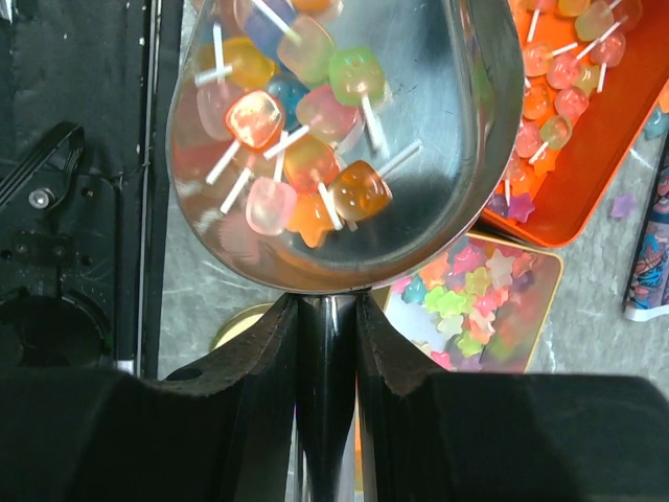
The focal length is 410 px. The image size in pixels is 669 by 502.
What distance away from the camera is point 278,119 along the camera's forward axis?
0.437 ft

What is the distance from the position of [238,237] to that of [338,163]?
0.129ft

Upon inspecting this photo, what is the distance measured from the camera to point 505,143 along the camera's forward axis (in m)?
0.121

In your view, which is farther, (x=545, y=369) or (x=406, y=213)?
(x=545, y=369)

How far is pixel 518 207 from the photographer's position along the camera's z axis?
0.293 metres

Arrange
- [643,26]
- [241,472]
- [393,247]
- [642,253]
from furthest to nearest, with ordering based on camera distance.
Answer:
[642,253] > [643,26] > [393,247] > [241,472]

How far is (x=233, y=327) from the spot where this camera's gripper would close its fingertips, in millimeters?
145

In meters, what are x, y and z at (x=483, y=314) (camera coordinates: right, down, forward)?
(0.107, 0.049, 0.311)

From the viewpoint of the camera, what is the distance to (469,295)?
30.5cm

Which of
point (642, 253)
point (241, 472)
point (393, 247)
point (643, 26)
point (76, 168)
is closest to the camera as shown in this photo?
point (241, 472)

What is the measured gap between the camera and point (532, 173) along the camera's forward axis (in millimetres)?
292

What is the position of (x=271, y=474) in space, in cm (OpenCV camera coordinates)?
(-1.6, 5.0, 9.0)

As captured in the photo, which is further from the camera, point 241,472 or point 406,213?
point 406,213

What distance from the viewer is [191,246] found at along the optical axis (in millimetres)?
258

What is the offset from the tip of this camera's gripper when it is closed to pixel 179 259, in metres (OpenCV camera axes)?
(-0.098, -0.012, 0.110)

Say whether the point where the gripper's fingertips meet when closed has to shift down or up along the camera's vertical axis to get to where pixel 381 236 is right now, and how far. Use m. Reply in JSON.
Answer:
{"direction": "up", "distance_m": 0.022}

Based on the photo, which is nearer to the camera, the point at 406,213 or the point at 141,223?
the point at 406,213

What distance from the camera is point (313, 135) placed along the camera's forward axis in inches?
5.24

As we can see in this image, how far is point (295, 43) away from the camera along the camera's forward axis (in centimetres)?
13.0

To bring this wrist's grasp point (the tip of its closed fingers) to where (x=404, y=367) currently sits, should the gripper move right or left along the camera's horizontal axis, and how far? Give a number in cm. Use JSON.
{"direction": "right", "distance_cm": 1.7}

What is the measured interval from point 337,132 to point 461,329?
0.231m

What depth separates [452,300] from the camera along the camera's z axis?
12.08 inches

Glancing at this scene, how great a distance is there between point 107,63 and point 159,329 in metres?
0.161

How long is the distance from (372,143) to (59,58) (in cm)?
19.2

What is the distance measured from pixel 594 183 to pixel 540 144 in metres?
0.049

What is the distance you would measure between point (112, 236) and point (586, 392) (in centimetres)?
26.2

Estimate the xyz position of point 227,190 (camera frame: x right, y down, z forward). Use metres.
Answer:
(-0.037, -0.019, 0.131)
